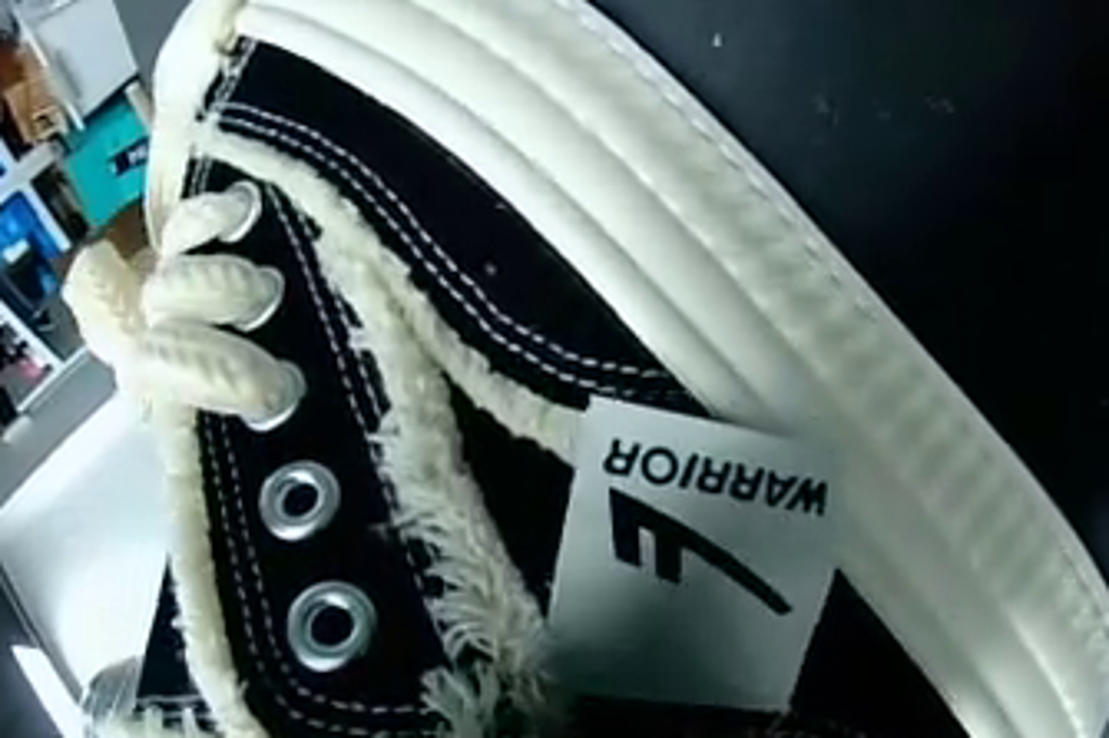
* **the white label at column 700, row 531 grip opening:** 32 mm.
